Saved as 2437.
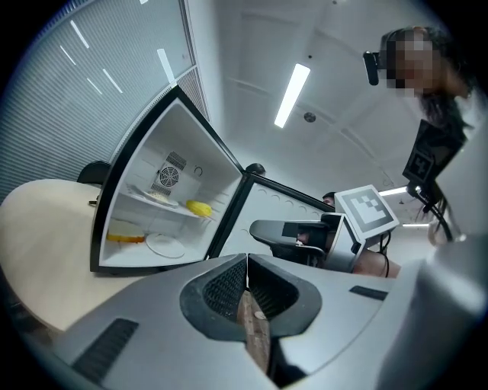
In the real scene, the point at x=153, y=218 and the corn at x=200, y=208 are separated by 0.216 m, point to point.
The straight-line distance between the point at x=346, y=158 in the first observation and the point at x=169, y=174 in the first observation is 3.789 m.
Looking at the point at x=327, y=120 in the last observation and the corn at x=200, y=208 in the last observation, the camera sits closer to the corn at x=200, y=208 in the last observation.
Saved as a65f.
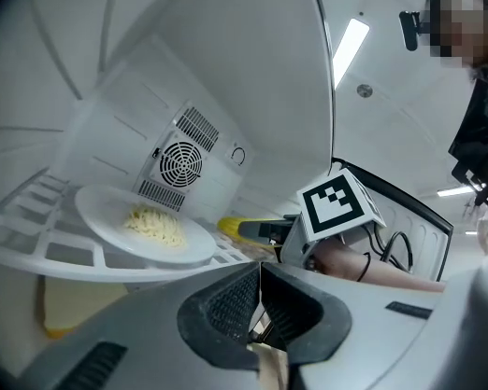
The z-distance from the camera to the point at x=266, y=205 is 0.318 m.
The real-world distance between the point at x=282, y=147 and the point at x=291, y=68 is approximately 0.181 m.
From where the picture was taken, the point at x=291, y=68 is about 0.116 m away.
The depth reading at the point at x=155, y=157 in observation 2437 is 0.345 m.
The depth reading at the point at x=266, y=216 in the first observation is 0.436 m.
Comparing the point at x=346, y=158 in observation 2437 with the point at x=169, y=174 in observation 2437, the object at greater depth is the point at x=346, y=158 in observation 2437.
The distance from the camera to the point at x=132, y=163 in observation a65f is 0.177 m.
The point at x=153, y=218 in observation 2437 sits 0.390 m from the camera.
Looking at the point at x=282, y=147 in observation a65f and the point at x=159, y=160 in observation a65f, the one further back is the point at x=282, y=147 in observation a65f.
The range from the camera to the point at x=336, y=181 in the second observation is 0.125 m.
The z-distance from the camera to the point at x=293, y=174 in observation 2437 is 2.894 m.
